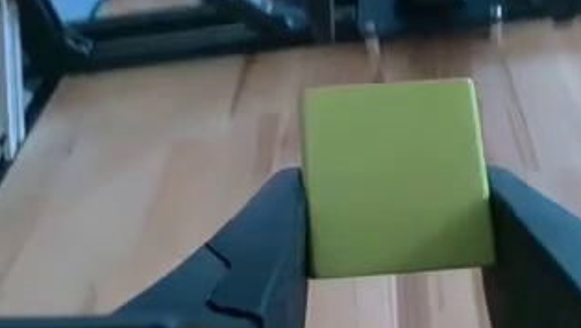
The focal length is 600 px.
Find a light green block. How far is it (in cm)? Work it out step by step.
Pixel: (396, 180)
Endpoints: (388, 84), (403, 270)
Size in pixels = sqrt((403 - 388)^2 + (270 - 84)^2) = 187 px
Actual size: about 3.0 cm
Depth = focal length * actual size / size in pixels = 600 * 3.0 / 187 = 9.6 cm
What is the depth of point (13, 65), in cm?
52.4
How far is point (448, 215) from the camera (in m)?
0.094
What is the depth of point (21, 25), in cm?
54.4
